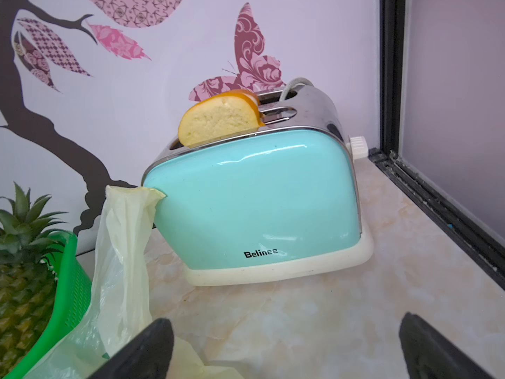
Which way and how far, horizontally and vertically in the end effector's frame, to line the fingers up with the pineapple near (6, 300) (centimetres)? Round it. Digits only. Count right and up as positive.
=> [-36, -15]
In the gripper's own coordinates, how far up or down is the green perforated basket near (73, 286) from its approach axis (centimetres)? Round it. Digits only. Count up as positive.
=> -15
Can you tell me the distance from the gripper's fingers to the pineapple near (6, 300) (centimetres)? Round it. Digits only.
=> 42
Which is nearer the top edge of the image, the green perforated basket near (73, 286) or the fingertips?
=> the green perforated basket near (73, 286)
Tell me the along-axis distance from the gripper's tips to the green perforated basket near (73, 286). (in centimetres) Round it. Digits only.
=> 17
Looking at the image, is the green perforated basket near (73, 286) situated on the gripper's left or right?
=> left
